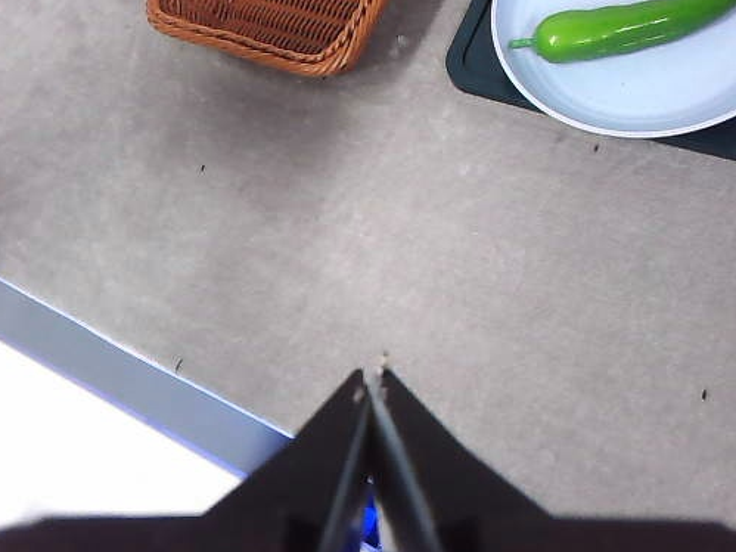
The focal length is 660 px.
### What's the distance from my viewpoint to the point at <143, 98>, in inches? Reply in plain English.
22.4 inches or so.

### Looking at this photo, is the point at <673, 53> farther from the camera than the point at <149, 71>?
No

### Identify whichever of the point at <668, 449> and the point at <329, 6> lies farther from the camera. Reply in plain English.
I think the point at <329, 6>.

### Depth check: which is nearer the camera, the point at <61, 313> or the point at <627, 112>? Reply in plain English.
The point at <627, 112>, it seems.

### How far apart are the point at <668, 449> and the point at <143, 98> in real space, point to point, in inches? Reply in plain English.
I get 18.8 inches.

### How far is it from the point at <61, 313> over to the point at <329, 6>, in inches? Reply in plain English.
That's roughly 12.7 inches.

